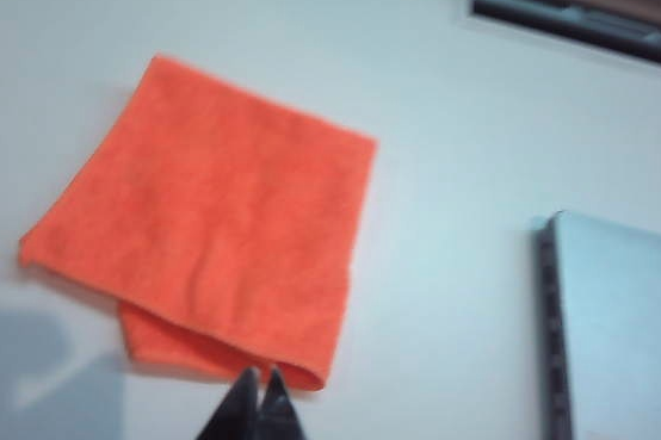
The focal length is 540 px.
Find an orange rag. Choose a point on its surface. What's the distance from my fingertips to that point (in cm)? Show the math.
Where the fingertips would meet: pixel (261, 391), depth ≈ 9.5 cm
Orange rag: pixel (210, 251), depth ≈ 29.5 cm
Forward = object depth - fingertip depth = 29.5 - 9.5 = 20.0 cm
Right of the fingertips ≈ -4.7 cm
Down from the fingertips ≈ 0.4 cm
Distance = √(forward² + right² + down²) = √(20.0² + (-4.7)² + 0.4²) = 20.5 cm
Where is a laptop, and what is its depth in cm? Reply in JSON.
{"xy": [615, 334], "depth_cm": 30.5}
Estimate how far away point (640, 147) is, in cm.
42.3
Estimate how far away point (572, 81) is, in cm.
45.2
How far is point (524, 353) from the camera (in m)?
0.31
